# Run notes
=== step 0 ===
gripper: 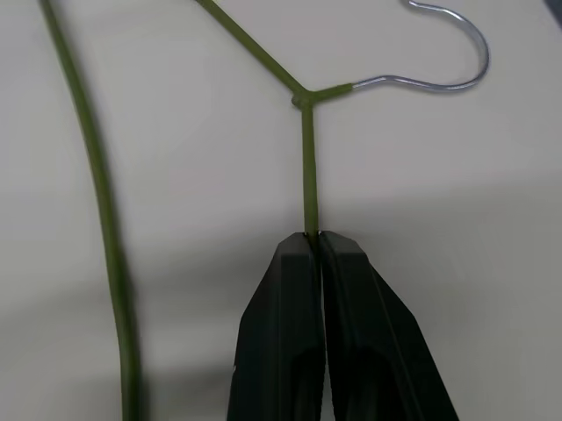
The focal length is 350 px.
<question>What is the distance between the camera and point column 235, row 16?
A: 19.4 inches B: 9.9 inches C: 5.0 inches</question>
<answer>C</answer>
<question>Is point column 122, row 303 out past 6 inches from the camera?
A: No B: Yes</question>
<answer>A</answer>
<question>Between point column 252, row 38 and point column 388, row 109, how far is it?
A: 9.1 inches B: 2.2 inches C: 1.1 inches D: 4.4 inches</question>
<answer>B</answer>
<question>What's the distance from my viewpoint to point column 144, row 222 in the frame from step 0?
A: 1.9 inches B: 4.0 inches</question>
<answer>B</answer>
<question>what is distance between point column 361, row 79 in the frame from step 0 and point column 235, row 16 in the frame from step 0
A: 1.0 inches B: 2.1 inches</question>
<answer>B</answer>
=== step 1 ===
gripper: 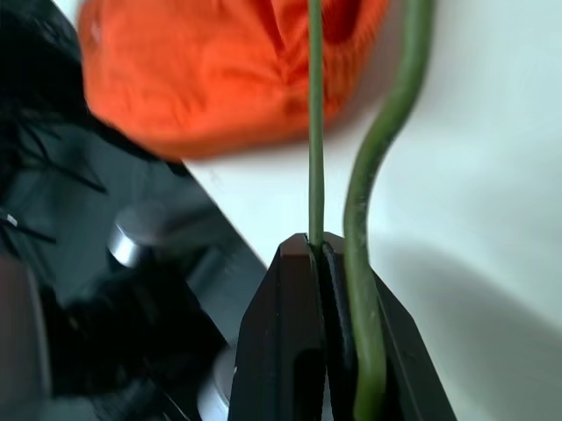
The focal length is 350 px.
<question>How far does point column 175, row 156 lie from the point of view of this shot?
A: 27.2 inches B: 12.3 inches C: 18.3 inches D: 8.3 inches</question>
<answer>D</answer>
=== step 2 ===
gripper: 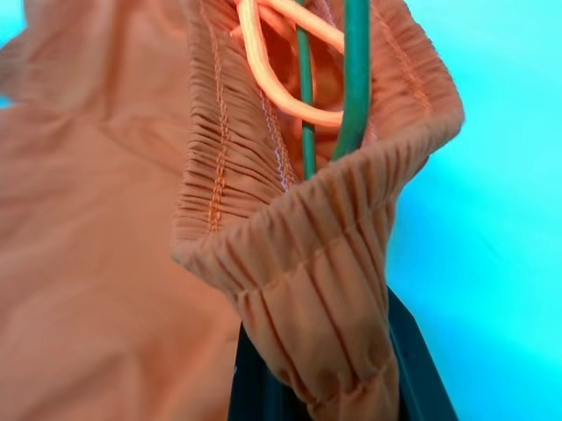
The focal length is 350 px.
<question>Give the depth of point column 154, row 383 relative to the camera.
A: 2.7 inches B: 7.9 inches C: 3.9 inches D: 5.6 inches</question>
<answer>D</answer>
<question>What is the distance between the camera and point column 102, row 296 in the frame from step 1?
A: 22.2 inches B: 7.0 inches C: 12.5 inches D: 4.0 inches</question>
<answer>C</answer>
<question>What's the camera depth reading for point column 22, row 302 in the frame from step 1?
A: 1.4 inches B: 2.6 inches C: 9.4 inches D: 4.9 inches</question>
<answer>C</answer>
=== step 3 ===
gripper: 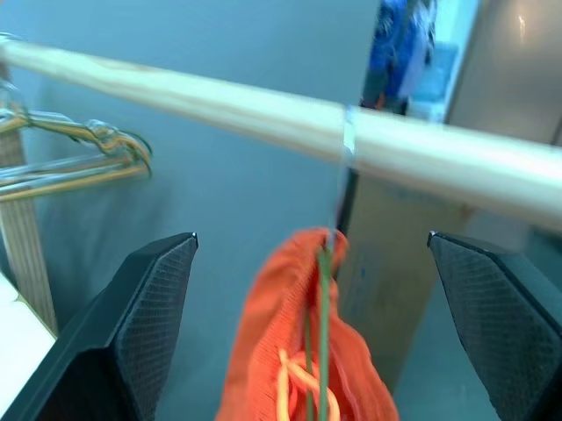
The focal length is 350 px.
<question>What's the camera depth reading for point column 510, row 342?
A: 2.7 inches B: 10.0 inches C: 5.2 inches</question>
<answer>A</answer>
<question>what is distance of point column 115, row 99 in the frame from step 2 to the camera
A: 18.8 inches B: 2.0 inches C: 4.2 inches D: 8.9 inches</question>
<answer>D</answer>
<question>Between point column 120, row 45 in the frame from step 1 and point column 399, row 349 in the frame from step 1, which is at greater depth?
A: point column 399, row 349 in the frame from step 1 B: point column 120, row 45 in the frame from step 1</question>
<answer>B</answer>
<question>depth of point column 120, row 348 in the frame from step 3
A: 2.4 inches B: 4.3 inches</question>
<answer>A</answer>
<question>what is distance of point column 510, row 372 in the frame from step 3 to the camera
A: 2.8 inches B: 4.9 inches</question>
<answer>A</answer>
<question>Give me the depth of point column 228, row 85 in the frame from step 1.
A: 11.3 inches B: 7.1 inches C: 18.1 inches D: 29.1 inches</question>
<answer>B</answer>
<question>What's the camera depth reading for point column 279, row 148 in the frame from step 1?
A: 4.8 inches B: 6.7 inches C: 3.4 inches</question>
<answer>B</answer>
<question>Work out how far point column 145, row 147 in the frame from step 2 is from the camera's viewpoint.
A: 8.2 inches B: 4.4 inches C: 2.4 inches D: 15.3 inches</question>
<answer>A</answer>
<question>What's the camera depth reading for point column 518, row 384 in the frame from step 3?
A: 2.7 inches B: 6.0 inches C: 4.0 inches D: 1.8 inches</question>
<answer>A</answer>
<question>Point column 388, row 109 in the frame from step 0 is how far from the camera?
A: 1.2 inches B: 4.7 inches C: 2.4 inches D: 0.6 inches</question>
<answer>B</answer>
